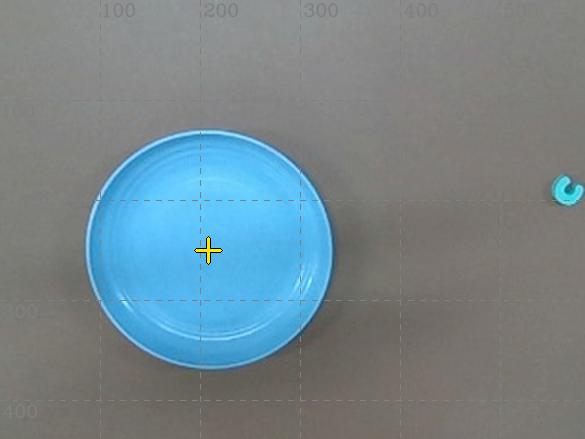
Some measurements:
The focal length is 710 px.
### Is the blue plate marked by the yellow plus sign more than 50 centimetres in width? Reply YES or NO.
NO

